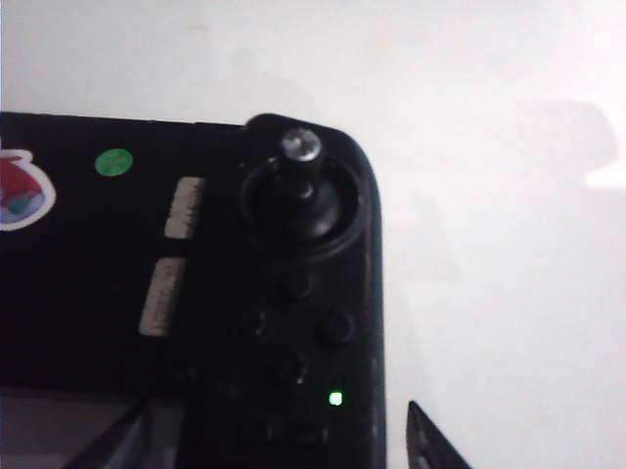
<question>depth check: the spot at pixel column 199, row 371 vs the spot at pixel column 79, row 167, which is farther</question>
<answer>The spot at pixel column 79, row 167.</answer>
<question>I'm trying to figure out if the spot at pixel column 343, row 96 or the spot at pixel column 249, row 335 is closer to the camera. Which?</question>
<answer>The spot at pixel column 249, row 335.</answer>
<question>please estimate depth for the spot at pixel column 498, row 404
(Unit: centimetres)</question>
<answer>12.4 centimeters.</answer>
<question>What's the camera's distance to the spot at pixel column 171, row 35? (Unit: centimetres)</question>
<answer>18.0 centimeters.</answer>
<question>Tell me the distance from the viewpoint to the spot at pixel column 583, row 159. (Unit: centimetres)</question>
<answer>15.9 centimeters.</answer>
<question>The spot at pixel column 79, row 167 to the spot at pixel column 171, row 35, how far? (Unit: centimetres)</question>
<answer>8.7 centimeters.</answer>
